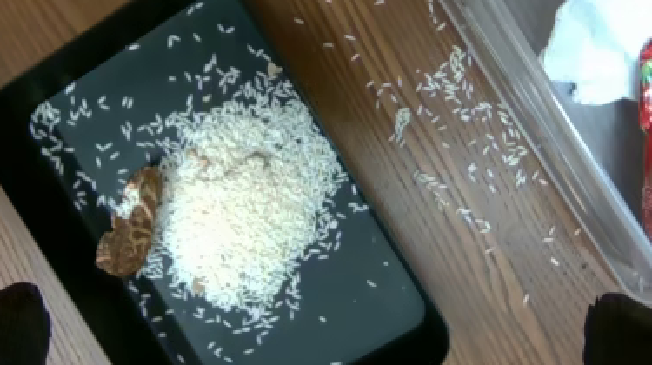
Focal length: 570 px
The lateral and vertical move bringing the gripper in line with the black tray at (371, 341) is 0.03 meters to the right and 0.22 meters down.
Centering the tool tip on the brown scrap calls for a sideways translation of 0.12 meters to the left.
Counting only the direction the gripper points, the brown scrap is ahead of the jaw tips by 0.21 meters.
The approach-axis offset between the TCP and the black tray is 0.19 meters.
